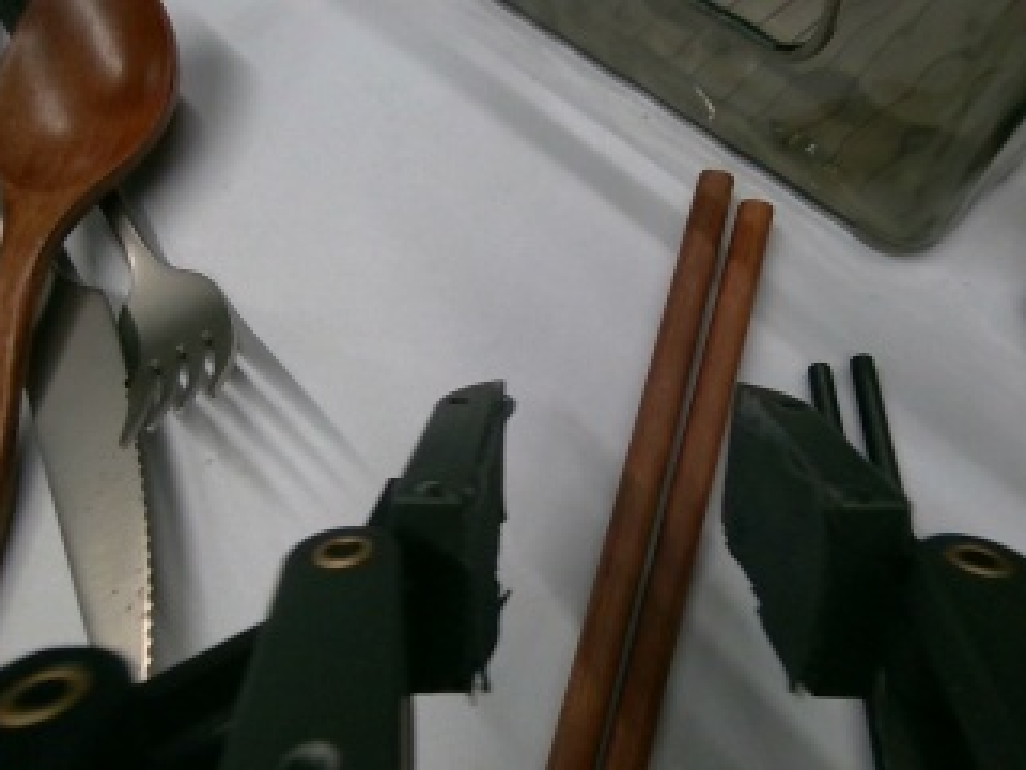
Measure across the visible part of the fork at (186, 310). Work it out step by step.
True span ~ 2.4 cm
Edge pixels: (121, 317), (229, 307)
Apparent span = sqrt((229 - 121)**2 + (317 - 307)**2) = 108 px
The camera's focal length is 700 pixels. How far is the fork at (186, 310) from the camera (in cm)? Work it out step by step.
Distance = focal length * true span / apparent span = 700 * 2.4 / 108 = 15.6 cm
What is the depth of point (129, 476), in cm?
12.7
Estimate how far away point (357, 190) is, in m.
0.165
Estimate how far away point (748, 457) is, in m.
0.089
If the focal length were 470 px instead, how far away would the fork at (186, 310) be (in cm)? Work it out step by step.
Distance = focal length * true span / apparent span = 470 * 2.4 / 108 = 10.4 cm
